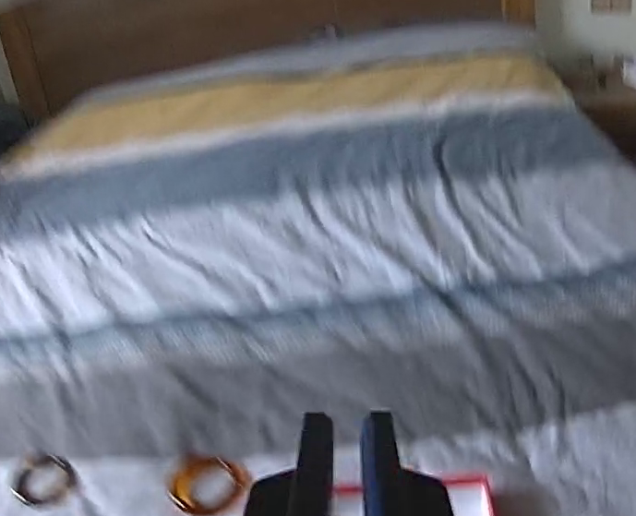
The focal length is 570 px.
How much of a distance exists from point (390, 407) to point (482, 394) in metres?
0.103

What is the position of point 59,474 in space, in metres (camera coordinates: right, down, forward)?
(-0.306, 0.249, 0.582)

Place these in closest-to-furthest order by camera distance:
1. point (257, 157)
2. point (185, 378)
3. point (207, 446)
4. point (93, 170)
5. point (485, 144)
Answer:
point (207, 446), point (185, 378), point (485, 144), point (257, 157), point (93, 170)

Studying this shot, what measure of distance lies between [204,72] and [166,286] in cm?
92.3

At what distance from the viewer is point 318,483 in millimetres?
94

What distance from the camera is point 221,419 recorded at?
0.629 metres

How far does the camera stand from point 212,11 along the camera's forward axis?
173.2 centimetres

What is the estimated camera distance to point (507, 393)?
589mm

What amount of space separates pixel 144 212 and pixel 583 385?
88.2 centimetres

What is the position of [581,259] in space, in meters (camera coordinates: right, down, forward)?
(0.386, 0.000, 0.772)

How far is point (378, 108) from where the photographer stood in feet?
4.565

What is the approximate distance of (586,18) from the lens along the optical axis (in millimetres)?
1752

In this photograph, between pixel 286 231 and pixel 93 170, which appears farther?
pixel 93 170

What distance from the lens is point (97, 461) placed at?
594 millimetres

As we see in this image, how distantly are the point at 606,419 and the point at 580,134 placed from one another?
0.817 metres

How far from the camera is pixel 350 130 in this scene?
1309 millimetres

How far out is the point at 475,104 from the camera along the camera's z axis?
1333mm

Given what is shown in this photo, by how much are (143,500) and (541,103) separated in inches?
48.71

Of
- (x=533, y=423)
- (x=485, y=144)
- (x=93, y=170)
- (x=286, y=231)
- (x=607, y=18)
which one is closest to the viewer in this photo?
(x=533, y=423)

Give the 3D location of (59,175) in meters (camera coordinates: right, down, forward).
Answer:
(-0.687, -0.221, 1.388)

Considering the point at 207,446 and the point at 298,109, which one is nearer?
the point at 207,446

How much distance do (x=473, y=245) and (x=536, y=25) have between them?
134.0 cm

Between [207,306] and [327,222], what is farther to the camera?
[327,222]
